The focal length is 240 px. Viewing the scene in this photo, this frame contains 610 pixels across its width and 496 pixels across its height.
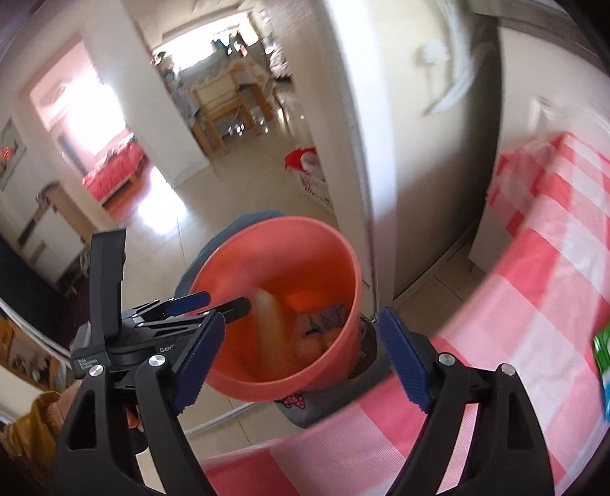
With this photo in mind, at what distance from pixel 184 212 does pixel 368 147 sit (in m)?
1.595

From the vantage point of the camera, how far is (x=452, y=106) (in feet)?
1.057

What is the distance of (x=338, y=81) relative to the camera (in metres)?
0.207

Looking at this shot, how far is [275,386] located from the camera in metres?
0.184

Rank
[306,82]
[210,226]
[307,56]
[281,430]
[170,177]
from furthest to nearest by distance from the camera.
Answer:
1. [170,177]
2. [210,226]
3. [281,430]
4. [306,82]
5. [307,56]

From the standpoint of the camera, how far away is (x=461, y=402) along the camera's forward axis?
4.9 cm

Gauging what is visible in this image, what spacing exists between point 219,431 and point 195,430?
114 mm

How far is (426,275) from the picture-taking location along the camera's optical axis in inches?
26.94

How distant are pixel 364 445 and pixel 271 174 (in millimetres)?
1509

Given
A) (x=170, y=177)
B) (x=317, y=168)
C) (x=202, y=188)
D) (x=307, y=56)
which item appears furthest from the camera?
(x=170, y=177)

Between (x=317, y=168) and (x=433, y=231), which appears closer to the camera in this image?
(x=433, y=231)

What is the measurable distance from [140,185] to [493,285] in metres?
3.410

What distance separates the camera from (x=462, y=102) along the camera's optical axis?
32.7cm

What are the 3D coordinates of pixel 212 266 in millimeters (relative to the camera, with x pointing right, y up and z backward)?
(-125, -25, -301)

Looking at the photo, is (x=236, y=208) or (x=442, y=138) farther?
(x=236, y=208)

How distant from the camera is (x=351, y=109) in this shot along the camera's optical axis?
8.85 inches

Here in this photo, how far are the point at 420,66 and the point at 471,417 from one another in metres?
0.414

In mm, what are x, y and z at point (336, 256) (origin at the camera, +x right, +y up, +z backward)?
(41, -11, -303)

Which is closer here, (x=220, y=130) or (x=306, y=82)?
(x=306, y=82)

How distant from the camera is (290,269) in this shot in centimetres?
38.3

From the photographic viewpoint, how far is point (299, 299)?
1.462ft

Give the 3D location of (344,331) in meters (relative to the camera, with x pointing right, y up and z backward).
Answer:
(0.035, -0.074, -0.198)

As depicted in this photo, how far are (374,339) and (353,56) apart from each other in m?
0.419
